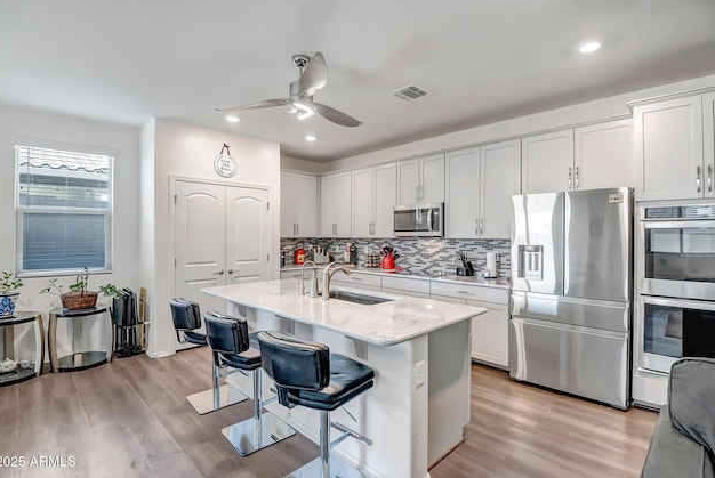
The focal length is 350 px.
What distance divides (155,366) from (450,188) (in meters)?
3.87

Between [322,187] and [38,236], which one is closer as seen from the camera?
[38,236]

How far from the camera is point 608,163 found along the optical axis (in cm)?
318

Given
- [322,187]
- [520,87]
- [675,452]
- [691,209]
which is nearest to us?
[675,452]

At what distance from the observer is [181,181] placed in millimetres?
4183

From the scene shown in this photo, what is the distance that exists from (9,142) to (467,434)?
5.11 meters

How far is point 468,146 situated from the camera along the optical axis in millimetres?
4151

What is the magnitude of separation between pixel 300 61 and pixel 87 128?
313cm

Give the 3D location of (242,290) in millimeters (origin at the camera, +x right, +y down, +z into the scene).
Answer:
(-988, 443, 3039)

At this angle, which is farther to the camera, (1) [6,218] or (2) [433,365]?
(1) [6,218]

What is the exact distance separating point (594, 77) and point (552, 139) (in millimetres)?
742

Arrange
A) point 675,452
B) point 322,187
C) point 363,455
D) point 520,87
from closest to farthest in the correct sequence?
point 675,452, point 363,455, point 520,87, point 322,187

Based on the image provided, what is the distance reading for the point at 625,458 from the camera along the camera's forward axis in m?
2.18

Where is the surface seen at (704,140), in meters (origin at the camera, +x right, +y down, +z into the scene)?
(2.50, -0.71, 2.54)

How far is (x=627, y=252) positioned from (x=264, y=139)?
4.29 metres

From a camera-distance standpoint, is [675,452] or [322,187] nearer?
[675,452]

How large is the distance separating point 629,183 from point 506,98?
1.31 m

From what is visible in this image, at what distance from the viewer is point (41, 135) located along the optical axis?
12.5 ft

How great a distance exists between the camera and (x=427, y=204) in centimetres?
451

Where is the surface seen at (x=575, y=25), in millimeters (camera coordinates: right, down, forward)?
(1338, -1314, 2170)

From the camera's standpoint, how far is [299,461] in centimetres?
218

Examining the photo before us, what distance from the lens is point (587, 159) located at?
3.29 meters

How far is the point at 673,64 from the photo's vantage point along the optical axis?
8.62 feet
